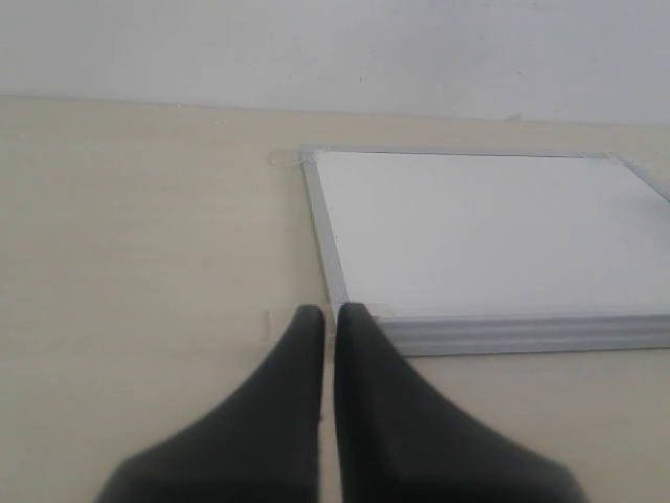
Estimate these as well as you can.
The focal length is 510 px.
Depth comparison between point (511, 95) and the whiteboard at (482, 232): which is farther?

point (511, 95)

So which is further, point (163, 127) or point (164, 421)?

point (163, 127)

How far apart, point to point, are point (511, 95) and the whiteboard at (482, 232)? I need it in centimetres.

29.7

